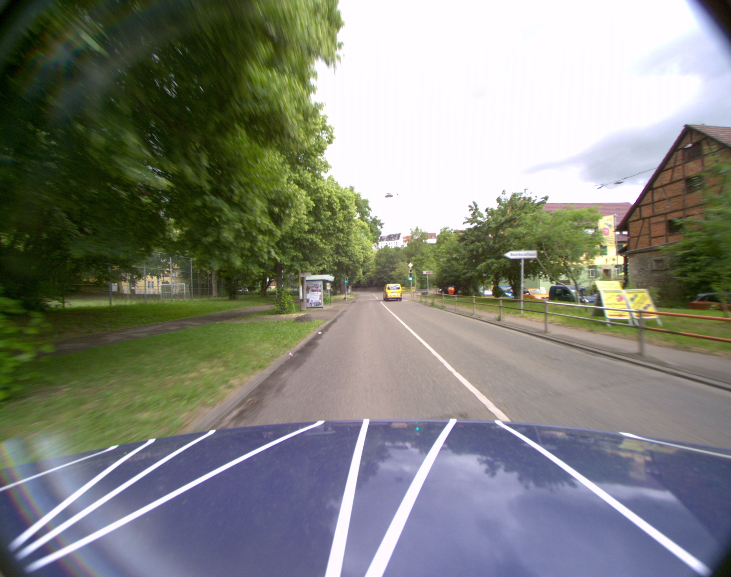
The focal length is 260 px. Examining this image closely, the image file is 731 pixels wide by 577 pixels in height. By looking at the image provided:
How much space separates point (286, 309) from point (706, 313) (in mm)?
18445

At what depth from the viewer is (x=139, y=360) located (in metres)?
5.85

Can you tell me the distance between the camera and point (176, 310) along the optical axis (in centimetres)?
1634

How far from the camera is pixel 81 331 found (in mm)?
10160

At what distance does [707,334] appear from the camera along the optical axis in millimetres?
6221

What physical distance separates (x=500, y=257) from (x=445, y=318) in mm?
8250

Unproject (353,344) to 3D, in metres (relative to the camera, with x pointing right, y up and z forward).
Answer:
(-0.41, -1.61, 7.74)

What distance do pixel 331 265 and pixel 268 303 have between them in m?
8.77

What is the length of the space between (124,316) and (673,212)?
33884 mm

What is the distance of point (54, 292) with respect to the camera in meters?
12.4

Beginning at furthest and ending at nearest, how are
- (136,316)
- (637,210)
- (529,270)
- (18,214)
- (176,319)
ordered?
(637,210) > (529,270) > (176,319) > (136,316) > (18,214)

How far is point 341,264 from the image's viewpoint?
86.9ft

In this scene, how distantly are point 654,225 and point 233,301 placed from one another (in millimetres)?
35286

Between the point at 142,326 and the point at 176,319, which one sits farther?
the point at 176,319

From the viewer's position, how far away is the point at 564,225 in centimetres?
1122

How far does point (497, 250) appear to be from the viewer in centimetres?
1775

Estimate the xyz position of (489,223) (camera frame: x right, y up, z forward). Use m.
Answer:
(7.68, 4.26, 16.05)

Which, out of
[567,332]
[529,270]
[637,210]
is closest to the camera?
[567,332]

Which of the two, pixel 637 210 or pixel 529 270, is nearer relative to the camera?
pixel 529 270

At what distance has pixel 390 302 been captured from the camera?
2480cm

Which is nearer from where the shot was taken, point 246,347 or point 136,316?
point 246,347

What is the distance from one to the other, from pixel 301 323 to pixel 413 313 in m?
6.71

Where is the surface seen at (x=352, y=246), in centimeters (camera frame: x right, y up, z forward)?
(-137, 437, 2525)
